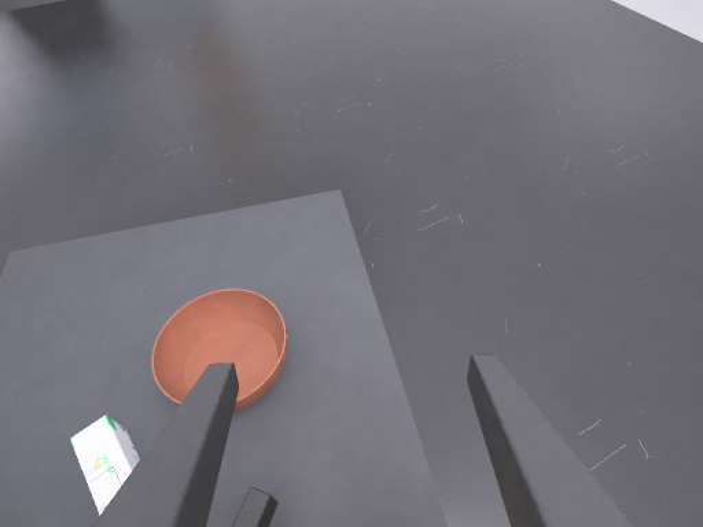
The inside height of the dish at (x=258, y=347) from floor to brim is 1.3 in.
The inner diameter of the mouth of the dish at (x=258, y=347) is 3.8 in.
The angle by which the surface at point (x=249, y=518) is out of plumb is 90 deg.
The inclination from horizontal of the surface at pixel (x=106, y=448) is 0 deg.
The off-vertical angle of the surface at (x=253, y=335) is 90 deg.
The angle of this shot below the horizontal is 51 deg.
